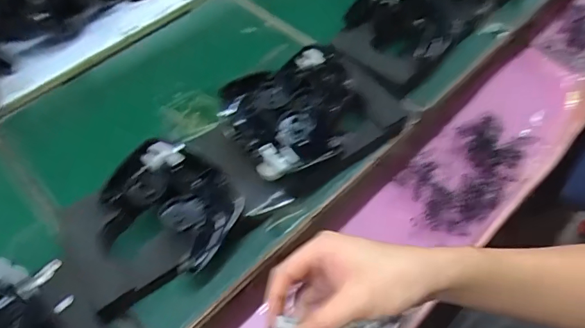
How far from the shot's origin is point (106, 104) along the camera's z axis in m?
0.605

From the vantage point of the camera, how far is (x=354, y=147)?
48.3cm

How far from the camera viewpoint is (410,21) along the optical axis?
579 millimetres

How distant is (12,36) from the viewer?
2.048ft

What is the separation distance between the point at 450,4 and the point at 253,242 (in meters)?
0.428

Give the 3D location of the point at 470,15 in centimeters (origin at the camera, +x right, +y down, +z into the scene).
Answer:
(25.5, -21.3, 61.2)

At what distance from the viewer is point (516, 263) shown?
0.363 m

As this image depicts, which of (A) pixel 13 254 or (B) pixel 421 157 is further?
(B) pixel 421 157

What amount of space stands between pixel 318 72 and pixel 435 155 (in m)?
0.214

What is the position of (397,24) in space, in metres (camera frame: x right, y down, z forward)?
(0.143, -0.191, 0.582)

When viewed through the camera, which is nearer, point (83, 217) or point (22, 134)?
point (83, 217)

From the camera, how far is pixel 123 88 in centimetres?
61.2

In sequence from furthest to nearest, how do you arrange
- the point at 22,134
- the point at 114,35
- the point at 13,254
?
the point at 114,35 → the point at 22,134 → the point at 13,254

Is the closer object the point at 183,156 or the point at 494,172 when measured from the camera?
the point at 183,156

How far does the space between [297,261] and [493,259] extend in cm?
16.5

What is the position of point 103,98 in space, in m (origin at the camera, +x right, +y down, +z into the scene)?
(-0.267, -0.093, 0.605)

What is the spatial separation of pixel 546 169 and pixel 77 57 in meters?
0.691

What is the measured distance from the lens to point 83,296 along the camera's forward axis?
1.315 ft

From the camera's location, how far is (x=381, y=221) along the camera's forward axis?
55.6 centimetres

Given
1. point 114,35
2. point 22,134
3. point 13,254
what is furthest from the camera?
point 114,35

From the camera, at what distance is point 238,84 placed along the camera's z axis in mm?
484

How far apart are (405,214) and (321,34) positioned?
1.793 ft

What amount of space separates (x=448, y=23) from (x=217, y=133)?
36.8cm
